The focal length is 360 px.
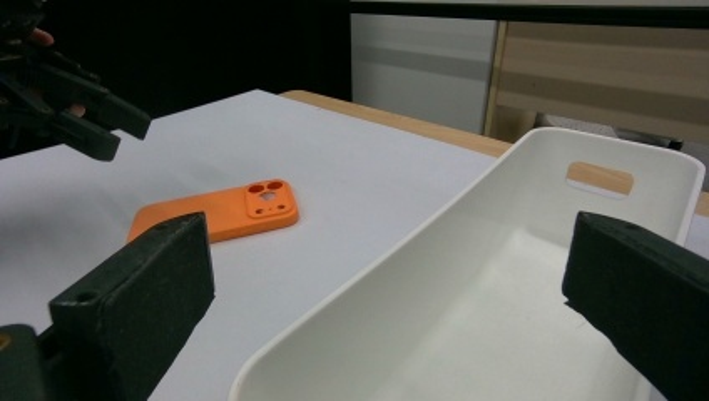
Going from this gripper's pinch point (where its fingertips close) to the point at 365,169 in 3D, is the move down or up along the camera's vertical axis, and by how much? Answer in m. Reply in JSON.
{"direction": "up", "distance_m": 0.042}

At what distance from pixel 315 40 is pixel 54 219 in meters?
1.37

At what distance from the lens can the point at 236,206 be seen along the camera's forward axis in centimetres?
34.8

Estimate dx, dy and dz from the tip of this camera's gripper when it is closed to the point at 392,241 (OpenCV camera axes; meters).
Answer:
(0.024, 0.029, 0.197)

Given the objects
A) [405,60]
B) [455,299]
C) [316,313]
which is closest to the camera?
[316,313]

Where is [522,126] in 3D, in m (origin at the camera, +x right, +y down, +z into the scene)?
(0.844, -0.370, 1.811)

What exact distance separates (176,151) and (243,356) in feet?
1.19

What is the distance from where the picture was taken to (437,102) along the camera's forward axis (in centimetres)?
162.1

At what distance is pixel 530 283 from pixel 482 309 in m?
0.05

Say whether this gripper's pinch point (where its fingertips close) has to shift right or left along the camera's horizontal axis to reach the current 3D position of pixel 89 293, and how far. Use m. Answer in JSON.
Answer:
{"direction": "left", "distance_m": 0.051}

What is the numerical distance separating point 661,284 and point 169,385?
0.773ft

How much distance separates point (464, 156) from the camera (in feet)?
1.45

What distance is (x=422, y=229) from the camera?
172mm

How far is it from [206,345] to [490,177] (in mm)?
207

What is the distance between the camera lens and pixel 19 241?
1.099 ft

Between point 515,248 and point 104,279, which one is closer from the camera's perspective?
point 104,279

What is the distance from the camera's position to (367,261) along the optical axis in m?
0.29

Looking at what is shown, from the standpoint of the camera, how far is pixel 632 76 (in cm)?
114.1

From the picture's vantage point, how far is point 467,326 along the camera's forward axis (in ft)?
0.76

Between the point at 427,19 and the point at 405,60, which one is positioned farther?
the point at 405,60

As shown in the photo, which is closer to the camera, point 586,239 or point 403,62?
point 586,239

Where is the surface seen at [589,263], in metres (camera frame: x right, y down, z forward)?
(0.055, 0.015, 0.084)

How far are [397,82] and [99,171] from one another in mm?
1449

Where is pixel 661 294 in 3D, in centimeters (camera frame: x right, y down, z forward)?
(5.8, 1.8, 6.8)

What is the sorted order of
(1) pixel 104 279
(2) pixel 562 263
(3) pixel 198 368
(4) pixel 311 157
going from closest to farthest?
(1) pixel 104 279
(3) pixel 198 368
(2) pixel 562 263
(4) pixel 311 157

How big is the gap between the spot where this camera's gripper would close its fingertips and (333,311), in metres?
0.05

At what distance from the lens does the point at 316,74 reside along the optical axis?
63.49 inches
